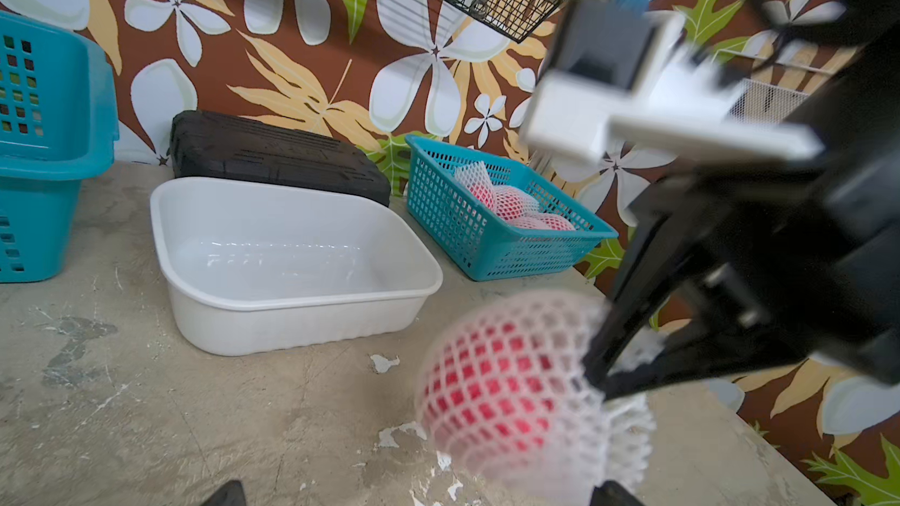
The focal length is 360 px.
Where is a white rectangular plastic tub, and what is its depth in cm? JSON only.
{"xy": [288, 268], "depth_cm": 38.4}
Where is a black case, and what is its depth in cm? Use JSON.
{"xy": [223, 146], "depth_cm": 38.1}
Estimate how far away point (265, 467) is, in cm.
23.6
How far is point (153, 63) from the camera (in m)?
0.404
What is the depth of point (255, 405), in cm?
26.4
